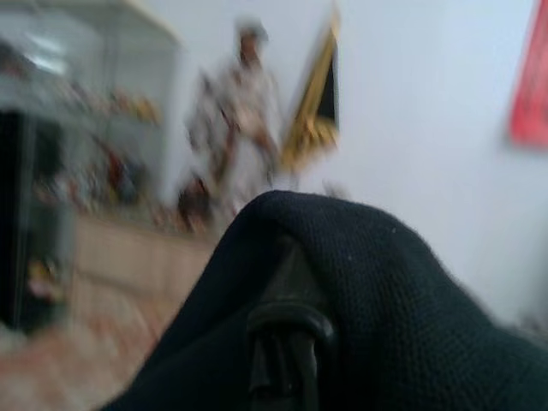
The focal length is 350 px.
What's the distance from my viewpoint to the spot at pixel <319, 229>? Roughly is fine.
About 3 inches from the camera.

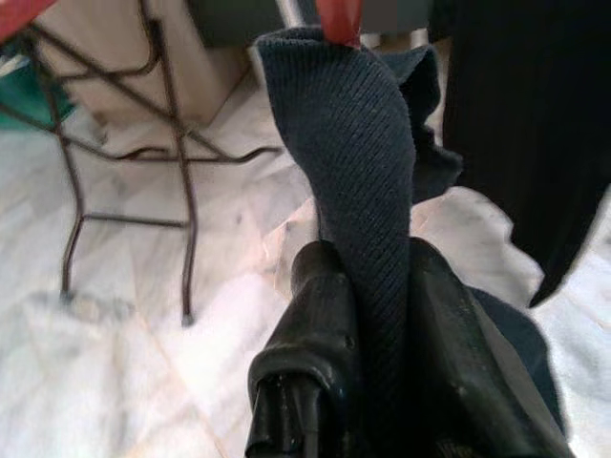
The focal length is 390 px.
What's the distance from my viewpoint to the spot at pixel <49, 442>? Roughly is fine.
About 32 inches from the camera.

